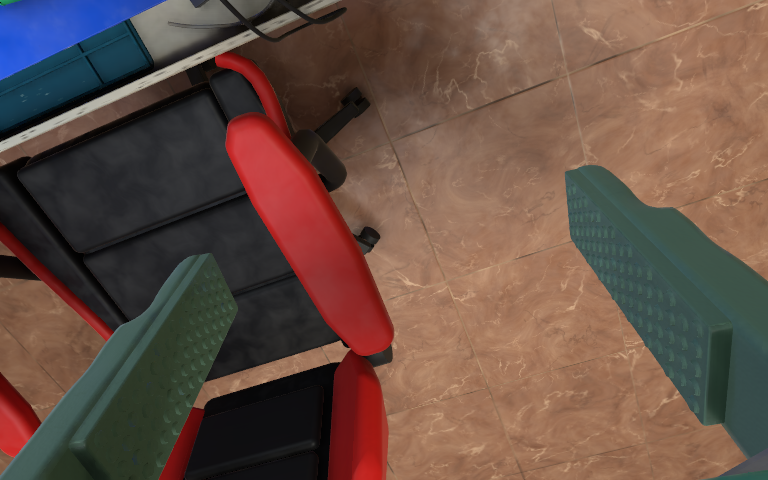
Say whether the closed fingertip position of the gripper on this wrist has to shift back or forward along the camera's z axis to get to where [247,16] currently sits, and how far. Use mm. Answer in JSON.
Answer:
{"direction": "forward", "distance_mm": 294}

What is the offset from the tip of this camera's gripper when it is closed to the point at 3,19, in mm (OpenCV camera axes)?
(-277, -162, 208)

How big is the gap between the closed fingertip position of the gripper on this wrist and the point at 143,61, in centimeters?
42.0

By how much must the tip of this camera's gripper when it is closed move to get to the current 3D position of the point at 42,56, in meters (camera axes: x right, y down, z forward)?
(-0.257, -0.139, 0.219)

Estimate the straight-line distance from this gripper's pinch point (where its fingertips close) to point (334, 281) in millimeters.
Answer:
422

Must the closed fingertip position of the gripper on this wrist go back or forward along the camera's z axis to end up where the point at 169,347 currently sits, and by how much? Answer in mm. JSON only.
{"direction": "back", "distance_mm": 30}

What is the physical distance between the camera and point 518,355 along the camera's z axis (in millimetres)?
1457

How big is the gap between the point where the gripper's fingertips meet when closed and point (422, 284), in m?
1.210

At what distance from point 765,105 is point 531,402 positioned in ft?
3.315

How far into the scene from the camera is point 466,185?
1.209m

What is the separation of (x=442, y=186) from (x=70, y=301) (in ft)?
2.660

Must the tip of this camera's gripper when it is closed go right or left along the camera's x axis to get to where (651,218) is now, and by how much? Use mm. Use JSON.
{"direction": "right", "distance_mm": 54}

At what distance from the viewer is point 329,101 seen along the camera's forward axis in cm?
111.9

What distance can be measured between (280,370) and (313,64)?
0.907 m

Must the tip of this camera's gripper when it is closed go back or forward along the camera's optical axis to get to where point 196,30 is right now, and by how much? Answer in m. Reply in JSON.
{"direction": "forward", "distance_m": 0.300}

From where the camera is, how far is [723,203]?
1221 millimetres

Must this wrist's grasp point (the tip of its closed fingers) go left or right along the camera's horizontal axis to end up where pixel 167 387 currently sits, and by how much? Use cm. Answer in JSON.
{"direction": "left", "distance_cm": 5.2}

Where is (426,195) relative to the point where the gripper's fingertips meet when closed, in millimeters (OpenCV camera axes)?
(105, -113, 1077)

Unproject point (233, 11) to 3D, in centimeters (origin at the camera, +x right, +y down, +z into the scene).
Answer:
(-11.2, -17.0, 36.3)

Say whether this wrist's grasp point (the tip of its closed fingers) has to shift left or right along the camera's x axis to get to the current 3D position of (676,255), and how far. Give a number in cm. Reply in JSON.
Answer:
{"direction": "right", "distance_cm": 5.2}
